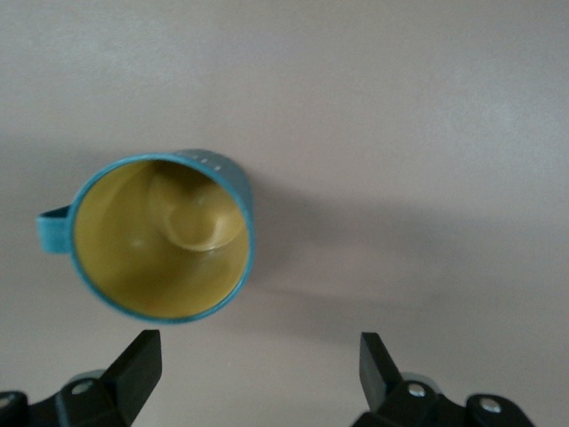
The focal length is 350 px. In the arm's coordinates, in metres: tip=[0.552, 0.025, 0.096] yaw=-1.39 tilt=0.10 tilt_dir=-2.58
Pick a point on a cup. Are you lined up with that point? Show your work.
Cup: at (156, 233)
Going straight down, the gripper lands at: (266, 266)
Gap right in the picture ≈ -0.076 m
Gap up in the picture ≈ 0.029 m
Picture right, in the arm's axes = (cos(yaw), sin(yaw)) = (cos(-1.39), sin(-1.39)) = (0.180, -0.984)
Picture up, in the arm's axes = (-sin(yaw), cos(yaw)) = (0.984, 0.180)
Move = gap right * picture right + gap up * picture up = -0.076 * (0.180, -0.984) + 0.029 * (0.984, 0.180) = (0.015, 0.080) m
New position = tip + move = (0.552, 0.025) + (0.015, 0.080) = (0.567, 0.105) m
Distance to move = sqrt(0.015^2 + 0.080^2) = 0.081 m
Lined up (within 0.02 m)? 0.081 >= 0.02, so no
